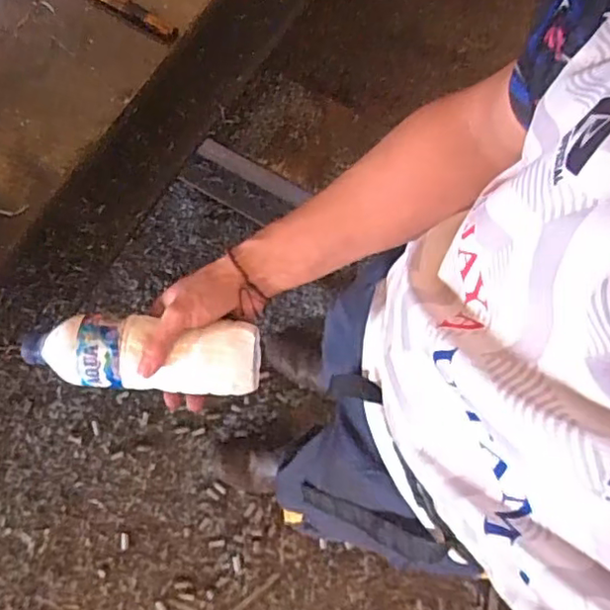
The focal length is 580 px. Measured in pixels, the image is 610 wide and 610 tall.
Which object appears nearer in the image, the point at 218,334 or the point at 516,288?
the point at 516,288

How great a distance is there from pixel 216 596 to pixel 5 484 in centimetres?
50.9

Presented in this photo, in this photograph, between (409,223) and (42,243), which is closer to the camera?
(409,223)

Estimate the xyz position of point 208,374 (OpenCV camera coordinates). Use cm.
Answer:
(-9.0, 5.6, 53.0)

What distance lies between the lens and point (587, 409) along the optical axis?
0.938 ft

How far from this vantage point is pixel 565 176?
0.977 ft

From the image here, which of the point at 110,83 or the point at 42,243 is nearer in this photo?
the point at 110,83

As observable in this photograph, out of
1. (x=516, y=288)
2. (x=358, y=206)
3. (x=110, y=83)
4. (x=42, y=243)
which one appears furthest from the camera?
(x=42, y=243)

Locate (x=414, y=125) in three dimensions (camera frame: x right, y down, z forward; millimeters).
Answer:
(84, -148, 476)

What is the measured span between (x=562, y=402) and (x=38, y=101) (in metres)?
0.649

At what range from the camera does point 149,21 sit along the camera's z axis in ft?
2.240

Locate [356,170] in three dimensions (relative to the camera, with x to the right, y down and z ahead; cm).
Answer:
(3.9, -11.5, 48.9)

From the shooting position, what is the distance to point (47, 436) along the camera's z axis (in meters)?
1.333

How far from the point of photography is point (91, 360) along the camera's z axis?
20.42 inches

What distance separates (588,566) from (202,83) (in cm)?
99.5

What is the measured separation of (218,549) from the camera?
1367 mm

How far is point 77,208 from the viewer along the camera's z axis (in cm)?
100.1

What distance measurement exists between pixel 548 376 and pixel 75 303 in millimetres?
874

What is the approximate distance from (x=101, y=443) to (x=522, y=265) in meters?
1.222

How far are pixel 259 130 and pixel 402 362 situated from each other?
742 millimetres

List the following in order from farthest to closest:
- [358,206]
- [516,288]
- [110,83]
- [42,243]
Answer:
[42,243], [110,83], [358,206], [516,288]

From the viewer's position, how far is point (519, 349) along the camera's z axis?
1.128 ft

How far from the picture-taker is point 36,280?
3.209 ft
